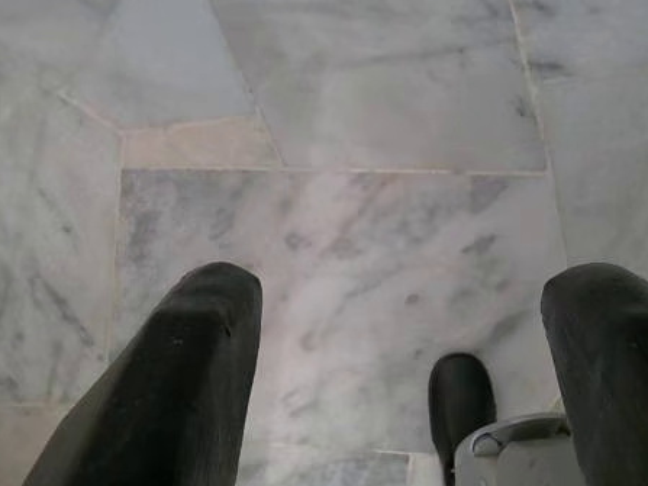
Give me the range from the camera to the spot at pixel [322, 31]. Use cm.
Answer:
68.0
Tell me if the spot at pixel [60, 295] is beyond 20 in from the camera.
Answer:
yes
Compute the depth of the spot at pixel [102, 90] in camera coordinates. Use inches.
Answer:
28.1
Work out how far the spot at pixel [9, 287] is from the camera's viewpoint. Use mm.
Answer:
711
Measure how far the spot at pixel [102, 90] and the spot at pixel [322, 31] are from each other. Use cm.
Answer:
27.0
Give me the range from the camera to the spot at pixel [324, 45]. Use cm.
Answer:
67.9
